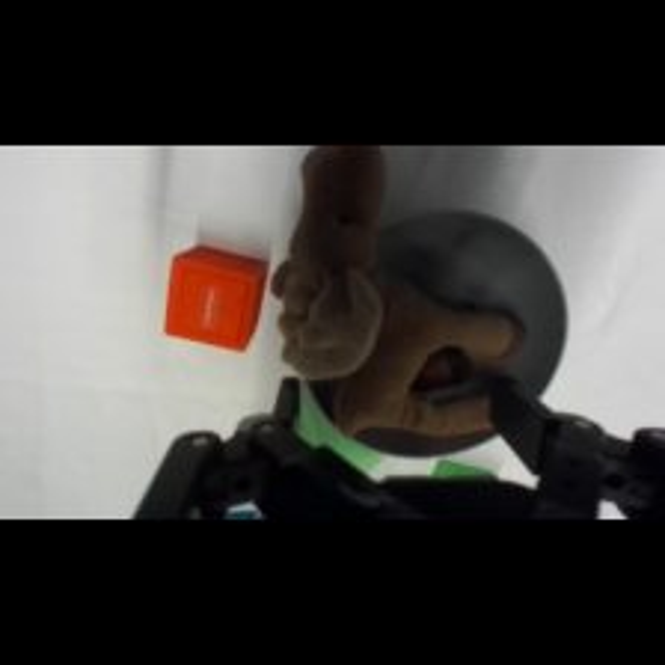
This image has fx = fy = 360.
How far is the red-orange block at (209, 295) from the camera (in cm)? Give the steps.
Physical size ~ 5.8 cm
Edge pixels: (169, 286), (259, 307)
Size in pixels = sqrt((259 - 169)**2 + (307 - 286)**2) = 92 px
Distance from the camera = focal length * physical size / size in pixels = 360 * 5.8 / 92 = 22.7 cm
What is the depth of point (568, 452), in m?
0.09
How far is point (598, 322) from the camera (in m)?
0.30
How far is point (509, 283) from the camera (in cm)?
25.2
